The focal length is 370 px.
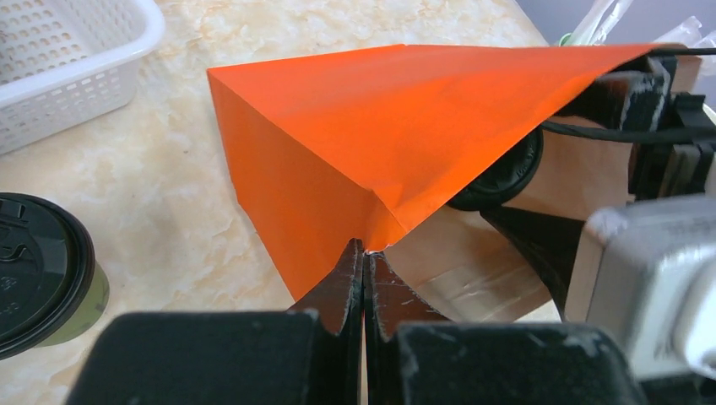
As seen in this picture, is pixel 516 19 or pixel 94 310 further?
pixel 516 19

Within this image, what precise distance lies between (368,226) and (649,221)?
0.276 feet

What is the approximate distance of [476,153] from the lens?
0.140 meters

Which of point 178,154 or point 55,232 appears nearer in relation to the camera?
point 55,232

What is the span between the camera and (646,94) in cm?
11.8

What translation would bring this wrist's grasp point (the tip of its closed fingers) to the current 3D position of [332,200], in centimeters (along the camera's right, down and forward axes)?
(-1.3, -2.0, 0.6)

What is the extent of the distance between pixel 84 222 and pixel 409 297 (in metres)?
0.333

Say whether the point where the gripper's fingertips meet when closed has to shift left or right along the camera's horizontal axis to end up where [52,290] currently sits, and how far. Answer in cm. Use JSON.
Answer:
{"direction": "left", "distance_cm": 16.2}

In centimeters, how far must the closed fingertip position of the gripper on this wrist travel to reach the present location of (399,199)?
3.2

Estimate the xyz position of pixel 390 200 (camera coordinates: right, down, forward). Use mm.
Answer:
(9, -1, 127)

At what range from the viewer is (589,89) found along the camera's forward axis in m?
0.150

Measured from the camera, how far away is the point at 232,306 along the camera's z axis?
32.2cm

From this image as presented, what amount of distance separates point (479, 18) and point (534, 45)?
11.7 cm

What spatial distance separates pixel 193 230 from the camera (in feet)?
1.100

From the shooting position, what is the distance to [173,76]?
0.390 m

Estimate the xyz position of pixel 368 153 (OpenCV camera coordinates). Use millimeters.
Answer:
(2, -20, 150)

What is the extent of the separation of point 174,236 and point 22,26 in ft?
0.847

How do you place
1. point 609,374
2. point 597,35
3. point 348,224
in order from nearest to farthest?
1. point 609,374
2. point 348,224
3. point 597,35

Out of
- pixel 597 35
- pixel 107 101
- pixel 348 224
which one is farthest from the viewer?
pixel 597 35

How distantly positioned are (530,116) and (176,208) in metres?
0.310

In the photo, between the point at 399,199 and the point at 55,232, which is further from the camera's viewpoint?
the point at 55,232

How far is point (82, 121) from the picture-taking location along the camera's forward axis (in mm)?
331

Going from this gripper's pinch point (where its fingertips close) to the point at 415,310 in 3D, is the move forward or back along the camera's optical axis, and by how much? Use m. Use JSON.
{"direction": "back", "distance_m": 0.069}

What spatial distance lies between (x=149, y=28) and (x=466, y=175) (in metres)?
0.283

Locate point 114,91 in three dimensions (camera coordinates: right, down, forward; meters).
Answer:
(-0.221, -0.099, 0.320)

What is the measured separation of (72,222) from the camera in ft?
0.687

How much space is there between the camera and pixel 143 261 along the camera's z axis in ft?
1.025
